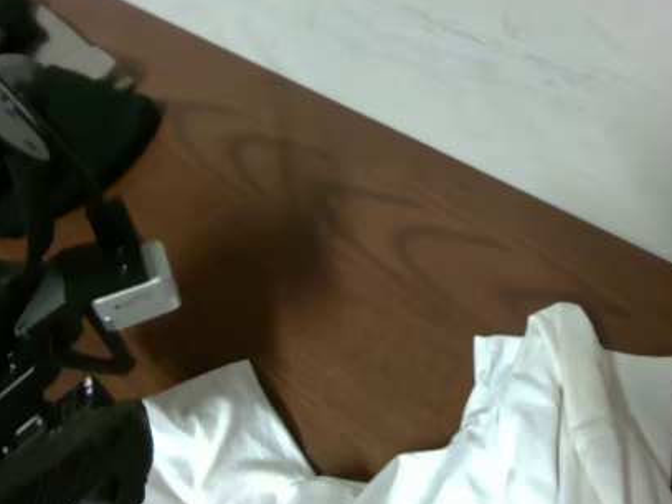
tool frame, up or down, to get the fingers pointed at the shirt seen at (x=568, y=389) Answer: Shift down.
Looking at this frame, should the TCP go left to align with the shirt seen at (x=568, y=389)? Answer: no
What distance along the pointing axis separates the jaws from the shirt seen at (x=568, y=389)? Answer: 0.222 m from the fingertips.
